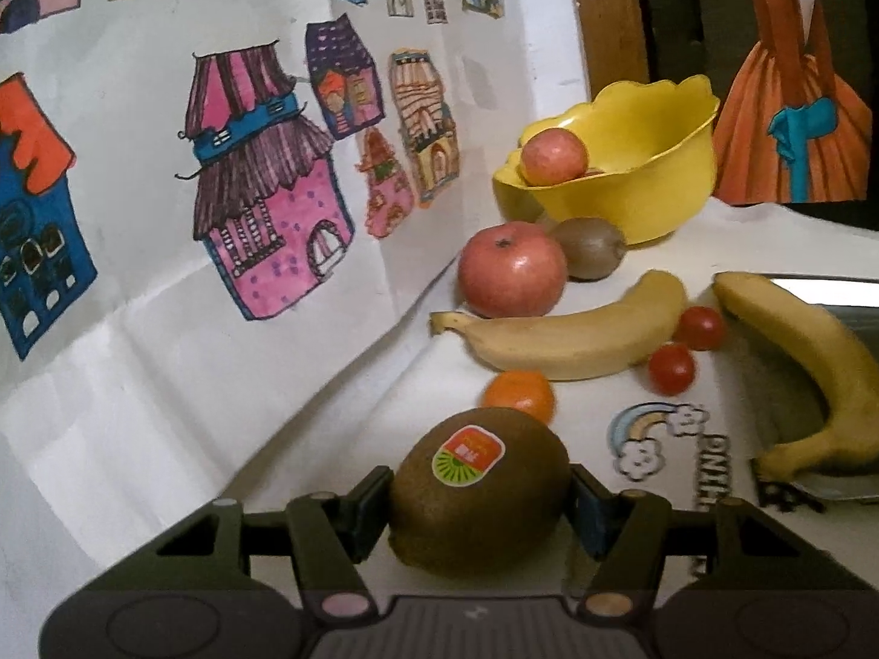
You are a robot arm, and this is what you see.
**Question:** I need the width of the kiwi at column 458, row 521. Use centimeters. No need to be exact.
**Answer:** 5 cm

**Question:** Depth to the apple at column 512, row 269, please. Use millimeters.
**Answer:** 265 mm

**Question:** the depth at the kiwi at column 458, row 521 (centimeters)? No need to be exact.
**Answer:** 12 cm

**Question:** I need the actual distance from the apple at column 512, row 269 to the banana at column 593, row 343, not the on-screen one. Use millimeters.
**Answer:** 74 mm

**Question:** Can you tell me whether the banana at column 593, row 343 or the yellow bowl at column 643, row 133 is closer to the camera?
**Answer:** the banana

